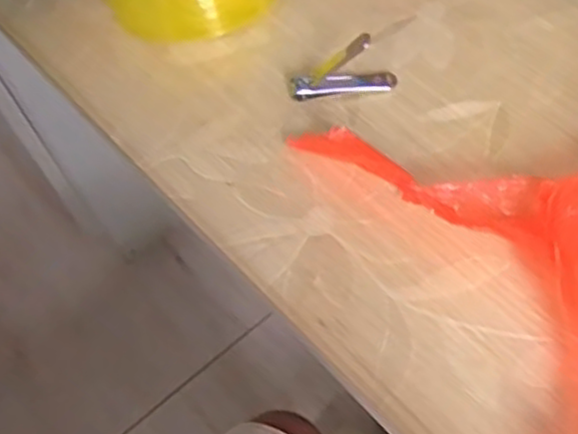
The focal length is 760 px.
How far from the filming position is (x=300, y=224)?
1.273 feet

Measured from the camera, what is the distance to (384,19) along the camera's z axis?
18.06 inches

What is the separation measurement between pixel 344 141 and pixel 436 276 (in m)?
0.080

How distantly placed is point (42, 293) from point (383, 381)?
38.31 inches

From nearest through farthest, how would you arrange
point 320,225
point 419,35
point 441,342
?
point 441,342 → point 320,225 → point 419,35

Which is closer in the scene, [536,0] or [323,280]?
[323,280]

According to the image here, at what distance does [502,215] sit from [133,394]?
844 millimetres

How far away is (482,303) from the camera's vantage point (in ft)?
1.144

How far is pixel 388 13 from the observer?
1.512 ft

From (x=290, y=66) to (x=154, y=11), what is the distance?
0.084 metres

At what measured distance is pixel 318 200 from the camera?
39.3 cm

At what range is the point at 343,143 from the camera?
37.5 cm

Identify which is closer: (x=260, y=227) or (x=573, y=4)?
(x=260, y=227)

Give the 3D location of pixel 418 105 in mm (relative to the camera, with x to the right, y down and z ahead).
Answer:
(73, -62, 417)

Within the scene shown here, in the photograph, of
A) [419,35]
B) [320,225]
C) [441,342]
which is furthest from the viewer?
[419,35]

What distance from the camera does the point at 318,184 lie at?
39.7 cm

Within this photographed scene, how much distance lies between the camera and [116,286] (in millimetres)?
1185

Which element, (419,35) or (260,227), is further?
(419,35)

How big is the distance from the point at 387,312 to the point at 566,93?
0.547 ft

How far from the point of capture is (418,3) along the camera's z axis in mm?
464

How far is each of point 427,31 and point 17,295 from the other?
0.965 meters

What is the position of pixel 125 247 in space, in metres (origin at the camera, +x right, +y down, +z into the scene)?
(-0.248, 0.047, 1.211)

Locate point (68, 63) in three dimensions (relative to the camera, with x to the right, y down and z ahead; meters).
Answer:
(-0.127, -0.090, 0.464)
